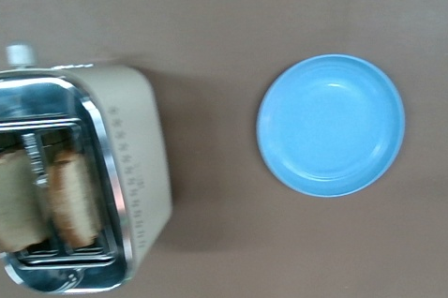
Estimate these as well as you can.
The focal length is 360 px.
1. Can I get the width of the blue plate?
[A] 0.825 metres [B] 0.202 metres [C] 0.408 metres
B
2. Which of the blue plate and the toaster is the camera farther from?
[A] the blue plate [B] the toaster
A
